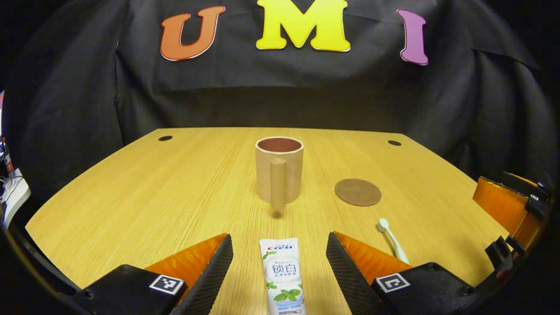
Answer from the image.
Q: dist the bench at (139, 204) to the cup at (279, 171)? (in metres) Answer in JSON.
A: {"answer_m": 0.246}
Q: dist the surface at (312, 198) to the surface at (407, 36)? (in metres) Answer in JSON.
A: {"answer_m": 0.768}
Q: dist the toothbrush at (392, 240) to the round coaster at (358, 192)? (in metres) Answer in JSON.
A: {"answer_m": 0.130}
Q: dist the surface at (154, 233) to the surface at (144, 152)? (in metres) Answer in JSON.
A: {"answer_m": 0.348}
